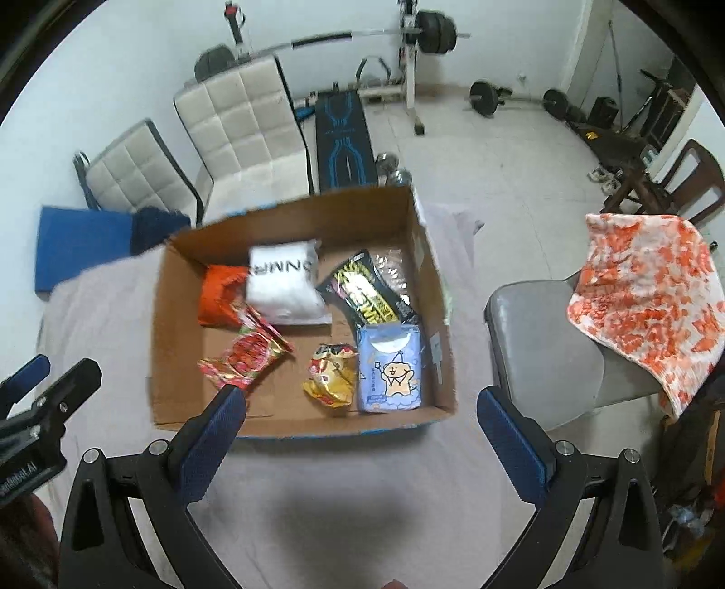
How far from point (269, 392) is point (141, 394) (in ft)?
0.852

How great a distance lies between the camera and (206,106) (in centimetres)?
64.6

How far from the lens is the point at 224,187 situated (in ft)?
2.960

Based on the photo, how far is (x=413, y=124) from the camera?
1.531m

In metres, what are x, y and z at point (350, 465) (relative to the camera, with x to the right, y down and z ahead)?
(-0.014, 0.193, 0.301)

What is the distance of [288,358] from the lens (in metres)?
0.356

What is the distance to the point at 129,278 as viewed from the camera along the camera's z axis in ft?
1.421

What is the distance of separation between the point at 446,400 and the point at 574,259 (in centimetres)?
139.1

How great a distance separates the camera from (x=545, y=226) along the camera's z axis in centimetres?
119.9

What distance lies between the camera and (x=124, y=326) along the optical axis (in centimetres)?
39.9

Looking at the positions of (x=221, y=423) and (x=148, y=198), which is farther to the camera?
(x=148, y=198)

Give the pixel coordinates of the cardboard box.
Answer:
[290, 417]

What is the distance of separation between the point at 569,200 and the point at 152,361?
1932mm

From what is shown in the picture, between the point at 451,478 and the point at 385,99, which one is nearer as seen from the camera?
the point at 451,478

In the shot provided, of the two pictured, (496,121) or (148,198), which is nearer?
(148,198)

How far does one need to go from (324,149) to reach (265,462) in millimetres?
1419

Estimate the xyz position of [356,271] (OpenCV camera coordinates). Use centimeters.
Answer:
(-0.7, -4.5, 35.2)

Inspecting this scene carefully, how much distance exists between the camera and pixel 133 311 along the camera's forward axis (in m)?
0.407
